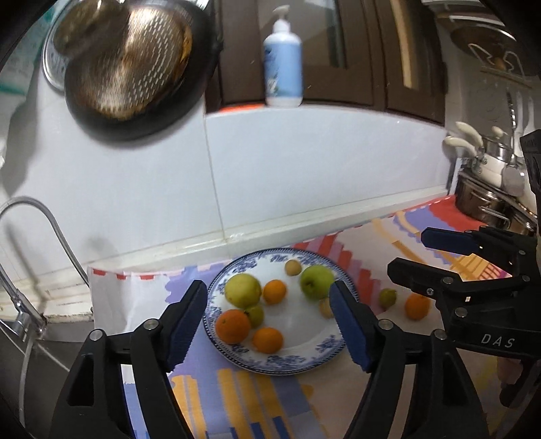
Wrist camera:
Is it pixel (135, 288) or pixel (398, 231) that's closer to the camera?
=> Pixel (135, 288)
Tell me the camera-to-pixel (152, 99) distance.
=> 17.5cm
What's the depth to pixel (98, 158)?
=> 20.9cm
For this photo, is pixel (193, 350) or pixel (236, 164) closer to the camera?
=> Pixel (193, 350)
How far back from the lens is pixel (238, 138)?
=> 26.9cm
